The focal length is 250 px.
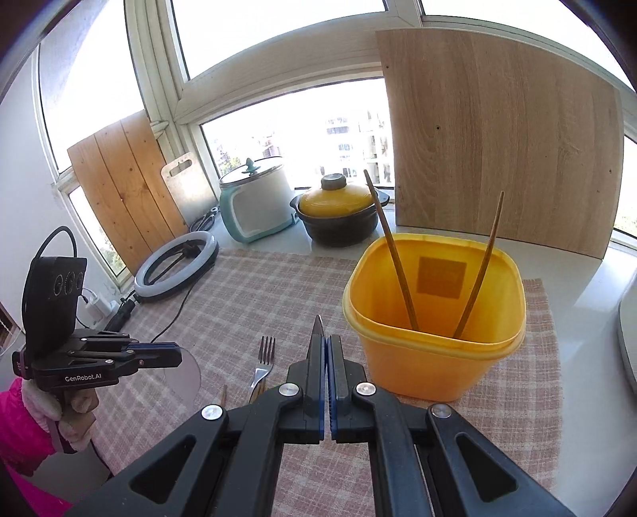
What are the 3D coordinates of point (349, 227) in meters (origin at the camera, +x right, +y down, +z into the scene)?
(0.052, -0.087, 0.429)

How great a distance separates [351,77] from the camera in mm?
393

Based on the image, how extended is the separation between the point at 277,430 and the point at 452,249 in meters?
0.21

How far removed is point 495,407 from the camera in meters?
0.19

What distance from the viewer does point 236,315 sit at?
39.0 cm

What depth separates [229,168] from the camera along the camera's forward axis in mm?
729

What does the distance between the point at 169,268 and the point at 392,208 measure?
0.57 metres

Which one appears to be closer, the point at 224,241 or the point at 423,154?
the point at 423,154

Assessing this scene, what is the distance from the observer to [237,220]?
1.629 ft

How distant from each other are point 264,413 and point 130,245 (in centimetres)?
70.2

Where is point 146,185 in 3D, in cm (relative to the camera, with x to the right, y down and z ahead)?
(-50.1, -26.2, 53.9)

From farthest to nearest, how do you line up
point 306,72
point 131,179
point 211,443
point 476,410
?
point 131,179 > point 306,72 > point 476,410 > point 211,443

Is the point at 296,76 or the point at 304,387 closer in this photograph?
the point at 304,387

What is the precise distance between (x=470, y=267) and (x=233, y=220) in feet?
1.46

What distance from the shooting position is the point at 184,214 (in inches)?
26.89

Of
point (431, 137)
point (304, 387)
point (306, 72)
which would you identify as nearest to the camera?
point (304, 387)

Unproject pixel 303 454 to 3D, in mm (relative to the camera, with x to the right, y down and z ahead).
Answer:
(-18, 191, 213)

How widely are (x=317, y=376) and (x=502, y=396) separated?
0.853 ft

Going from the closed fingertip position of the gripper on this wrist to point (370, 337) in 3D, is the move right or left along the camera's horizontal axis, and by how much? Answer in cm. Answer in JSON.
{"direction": "right", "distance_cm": 3.3}

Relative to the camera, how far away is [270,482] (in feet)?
0.14

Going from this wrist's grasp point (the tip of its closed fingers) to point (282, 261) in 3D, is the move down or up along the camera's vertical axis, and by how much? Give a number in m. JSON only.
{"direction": "up", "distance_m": 0.067}

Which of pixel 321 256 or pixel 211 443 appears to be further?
pixel 321 256

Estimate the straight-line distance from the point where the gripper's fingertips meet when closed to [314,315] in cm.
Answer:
23.0

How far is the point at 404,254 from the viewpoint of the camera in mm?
234

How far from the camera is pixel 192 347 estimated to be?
35.3 cm

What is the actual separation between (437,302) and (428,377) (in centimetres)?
10.1

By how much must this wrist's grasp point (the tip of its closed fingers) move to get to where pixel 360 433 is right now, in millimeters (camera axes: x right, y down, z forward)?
(12, 13, -64)
